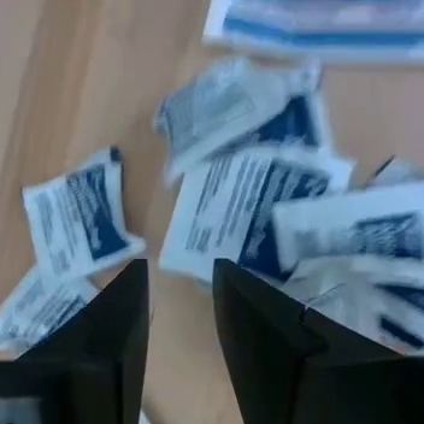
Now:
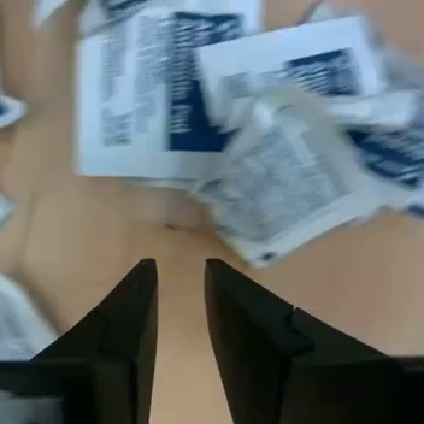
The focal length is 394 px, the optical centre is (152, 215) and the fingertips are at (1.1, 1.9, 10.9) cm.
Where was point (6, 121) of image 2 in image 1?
[127, 253]
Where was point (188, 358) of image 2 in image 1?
out of view
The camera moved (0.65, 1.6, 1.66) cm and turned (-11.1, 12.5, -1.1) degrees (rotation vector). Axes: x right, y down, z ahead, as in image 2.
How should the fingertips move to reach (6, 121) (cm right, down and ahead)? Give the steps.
In image 1: (127, 253)
Lens distortion: small
With the camera's turn undone = (127, 253) rotated by (11.1, -12.5, 1.1) degrees = (38, 175)
Shift in y = 175 - 121 = 54 px
Pixels from centre = 175 - 215 = -40 px
Depth = (focal length × move down - pixels from centre × move ahead) / shift = (394 × 1.6 - (-40) × 1.66) / 54 = (630.4 - (-66.4)) / 54 = 696.8 / 54 = 12.9 cm
Right of the camera = (x - centre x) × depth / focal length = (6 - 152) × 12.9 / 394 = -4.8 cm
Down from the camera = (y - centre y) × depth / focal length = (121 - 215) × 12.9 / 394 = -3.1 cm
From the fingertips = (right, down, depth) - fingertips = (-4.8, -3.1, 12.9) - (1.1, 1.9, 10.9) = (-5.9, -5.0, 2.0) cm
Between the fingers? no
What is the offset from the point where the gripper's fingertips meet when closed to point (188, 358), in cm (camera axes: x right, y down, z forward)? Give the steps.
In image 1: out of view, so can't triangulate
Depth by eye ≈ 12.5 cm
Right of the camera = (x - centre x) × depth / focal length = (188 - 152) × 12.5 / 394 = 1.1 cm
Down from the camera = (y - centre y) × depth / focal length = (358 - 215) × 12.5 / 394 = 4.5 cm
From the fingertips = (right, down, depth) - fingertips = (1.1, 4.5, 12.5) - (1.1, 1.9, 10.9) = (0.0, 2.6, 1.6) cm
Between the fingers? no
